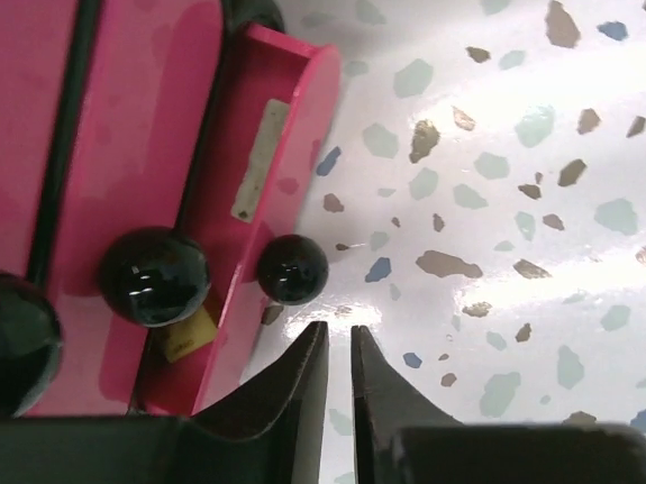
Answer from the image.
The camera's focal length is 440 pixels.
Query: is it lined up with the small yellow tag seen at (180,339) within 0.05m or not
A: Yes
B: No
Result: B
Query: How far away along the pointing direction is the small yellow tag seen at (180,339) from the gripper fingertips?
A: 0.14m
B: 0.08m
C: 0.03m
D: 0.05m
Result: C
